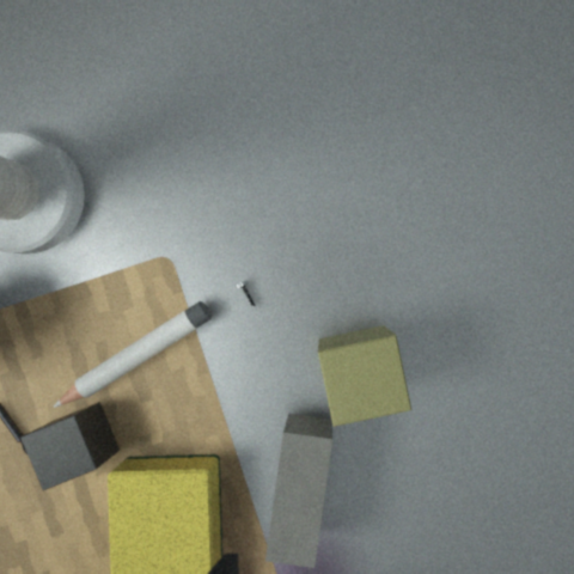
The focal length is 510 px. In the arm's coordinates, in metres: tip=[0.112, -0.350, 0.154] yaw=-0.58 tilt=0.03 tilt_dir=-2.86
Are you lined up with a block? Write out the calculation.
Block: at (364, 374)
Spot straight below the gripper: (352, 369)
Gap right in the image ≈ 0.007 m
Gap up in the image ≈ -0.004 m
Image right, in the arm's axes = (cos(yaw), sin(yaw)) = (cos(-0.58), sin(-0.58)) = (0.836, -0.548)
Image up, in the arm's axes = (-sin(yaw), cos(yaw)) = (0.548, 0.836)
Move = gap right · image right + gap up · image up = 0.007 · (0.836, -0.548) + (-0.004) · (0.548, 0.836) = (0.004, -0.007) m
Goal = tip + move = (0.112, -0.350) + (0.004, -0.007) = (0.116, -0.357) m
Length of the move = √(0.004² + (-0.007)²) = 0.008 m
Lined up (within 0.02 m)? 0.008 < 0.02, so yes
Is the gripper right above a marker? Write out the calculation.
Marker: at (138, 353)
Spot straight below the gripper: (352, 369)
Gap right in the image ≈ -0.155 m
Gap up in the image ≈ 0.005 m
Image right, in the arm's axes = (cos(yaw), sin(yaw)) = (cos(-0.58), sin(-0.58)) = (0.836, -0.548)
Image up, in the arm's axes = (-sin(yaw), cos(yaw)) = (0.548, 0.836)
Move = gap right · image right + gap up · image up = -0.155 · (0.836, -0.548) + 0.005 · (0.548, 0.836) = (-0.127, 0.089) m
Goal = tip + move = (0.112, -0.350) + (-0.127, 0.089) = (-0.015, -0.261) m
Length of the move = √((-0.127)² + 0.089²) = 0.155 m
Lined up (within 0.02 m)? 0.155 ≥ 0.02, so no
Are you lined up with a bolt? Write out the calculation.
Bolt: at (245, 292)
Spot straight below the gripper: (352, 369)
Gap right in the image ≈ -0.076 m
Gap up in the image ≈ 0.048 m
Image right, in the arm's axes = (cos(yaw), sin(yaw)) = (cos(-0.58), sin(-0.58)) = (0.836, -0.548)
Image up, in the arm's axes = (-sin(yaw), cos(yaw)) = (0.548, 0.836)
Move = gap right · image right + gap up · image up = -0.076 · (0.836, -0.548) + 0.048 · (0.548, 0.836) = (-0.037, 0.082) m
Goal = tip + move = (0.112, -0.350) + (-0.037, 0.082) = (0.075, -0.268) m
Length of the move = √((-0.037)² + 0.082²) = 0.090 m
Lined up (within 0.02 m)? 0.090 ≥ 0.02, so no
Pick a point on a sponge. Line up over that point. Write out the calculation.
Sponge: at (165, 514)
Spot straight below the gripper: (352, 369)
Gap right in the image ≈ -0.131 m
Gap up in the image ≈ -0.107 m
Image right, in the arm's axes = (cos(yaw), sin(yaw)) = (cos(-0.58), sin(-0.58)) = (0.836, -0.548)
Image up, in the arm's axes = (-sin(yaw), cos(yaw)) = (0.548, 0.836)
Move = gap right · image right + gap up · image up = -0.131 · (0.836, -0.548) + (-0.107) · (0.548, 0.836) = (-0.168, -0.018) m
Goal = tip + move = (0.112, -0.350) + (-0.168, -0.018) = (-0.056, -0.368) m
Length of the move = √((-0.168)² + (-0.018)²) = 0.169 m
Lined up to begin with (within 0.02 m)? 0.169 ≥ 0.02, so no
